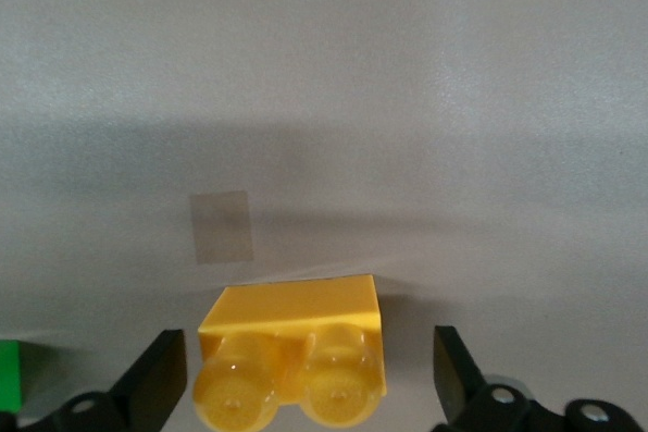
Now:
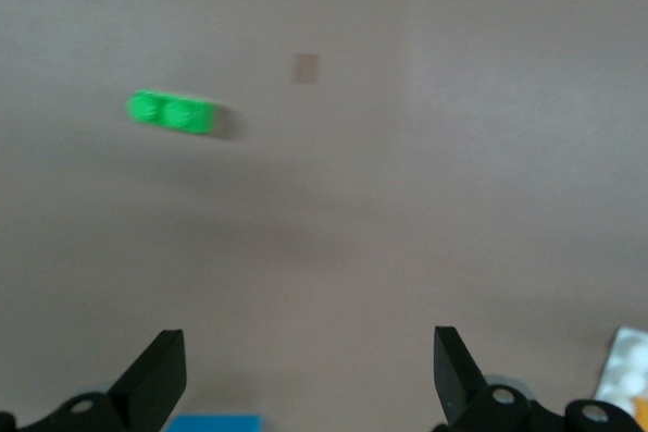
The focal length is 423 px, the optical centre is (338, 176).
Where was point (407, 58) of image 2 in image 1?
[456, 174]
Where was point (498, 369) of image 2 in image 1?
out of view
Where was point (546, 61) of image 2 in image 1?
out of view
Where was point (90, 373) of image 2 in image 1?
out of view
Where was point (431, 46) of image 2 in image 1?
[509, 138]
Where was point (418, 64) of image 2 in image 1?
[484, 185]
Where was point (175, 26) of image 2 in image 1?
out of view
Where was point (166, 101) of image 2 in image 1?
out of view
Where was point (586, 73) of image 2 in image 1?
out of view
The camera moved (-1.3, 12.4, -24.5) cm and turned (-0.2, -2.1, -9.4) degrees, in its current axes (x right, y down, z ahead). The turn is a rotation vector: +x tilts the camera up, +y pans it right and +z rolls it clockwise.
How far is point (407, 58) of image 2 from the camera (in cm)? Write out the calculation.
Match in image 1: (456, 174)
Lens distortion: small
Corrected for the turn = (456, 174) rotated by (0.2, 2.1, 9.4) degrees = (472, 193)
Disparity in y = 193 - 58 = 135 px
Pixels from centre = 193 - 176 = 17 px
Depth = (focal length * move down - pixels from centre * move ahead) / disparity = (423 * 12.4 - 17 * (-24.5)) / 135 = (5245.2 - (-416.5)) / 135 = 5661.7 / 135 = 41.9 cm
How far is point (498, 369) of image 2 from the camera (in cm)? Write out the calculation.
Match in image 1: out of view, so can't triangulate
Depth by eye ~ 44.5 cm
